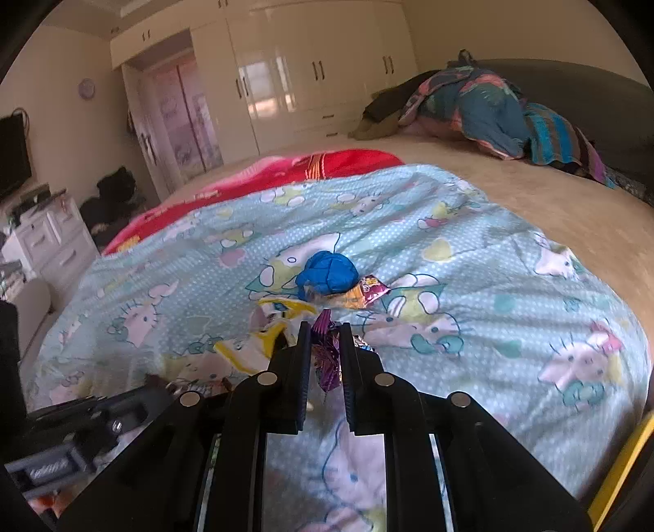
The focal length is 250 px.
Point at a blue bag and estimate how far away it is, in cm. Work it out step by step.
Position in the image: (327, 274)
Opposite edges: (295, 280), (355, 267)
Apparent size = sqrt((355 - 295)^2 + (280 - 267)^2) = 61 px
Actual size: about 6.9 cm
Distance = focal length * actual size / apparent size = 250 * 6.9 / 61 = 28.3 cm
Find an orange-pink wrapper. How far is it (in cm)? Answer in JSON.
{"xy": [366, 292], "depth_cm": 24.4}
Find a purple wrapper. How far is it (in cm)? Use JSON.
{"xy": [327, 360], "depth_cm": 12.9}
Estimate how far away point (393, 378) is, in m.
0.08
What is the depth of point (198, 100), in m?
2.51
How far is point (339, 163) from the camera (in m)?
0.61
